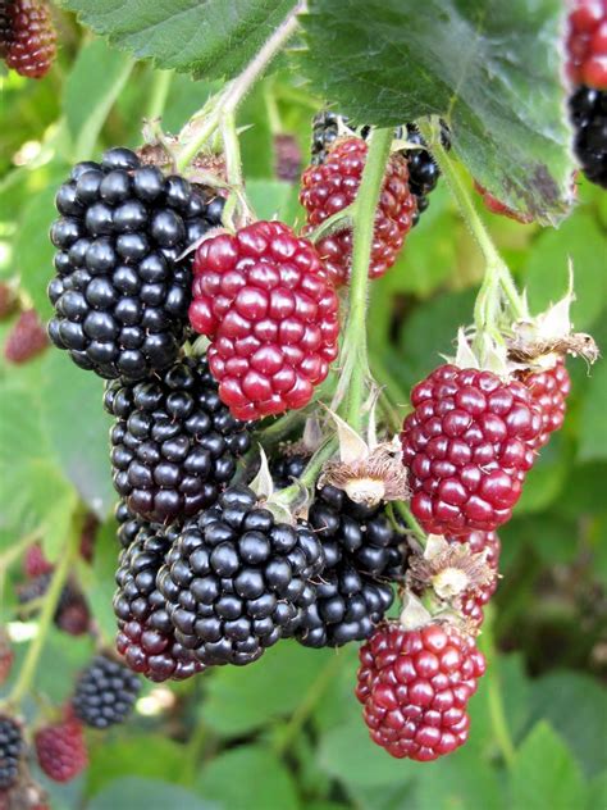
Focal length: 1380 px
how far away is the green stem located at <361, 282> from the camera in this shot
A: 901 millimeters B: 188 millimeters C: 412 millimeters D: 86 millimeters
B
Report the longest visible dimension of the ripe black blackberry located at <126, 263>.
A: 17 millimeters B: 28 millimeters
B
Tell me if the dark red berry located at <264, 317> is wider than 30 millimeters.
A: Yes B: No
B
